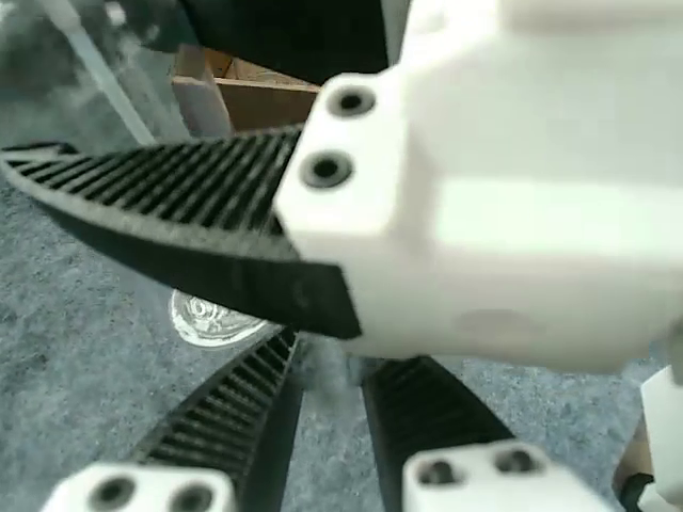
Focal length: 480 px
**Question:** what is distance of the spot at pixel (300, 344) to the camera
[centimetres]
**Answer:** 11.5

**Question:** what is distance of the spot at pixel (16, 360) to the camera
[centimetres]
**Answer:** 19.8

**Question:** 10 cm: is the spot at pixel (632, 436) farther than that from the camera?
**Answer:** Yes

**Question:** Given the spot at pixel (301, 349) and the spot at pixel (614, 401), return the one farther from the camera.
**Answer:** spot at pixel (614, 401)

**Question:** Give the depth of the spot at pixel (388, 437) relative to the camera. [centimetres]
**Answer:** 9.0

**Question:** Between the spot at pixel (168, 112) and the spot at pixel (614, 401), how far is it in centimetres?
**Answer:** 19.5

**Question:** How far are the spot at pixel (632, 436) and the spot at pixel (301, 349) from each other in centimetres?
**Answer:** 14.8

**Question:** Need depth of the spot at pixel (168, 112) from the camera. [centimetres]
**Answer:** 9.7

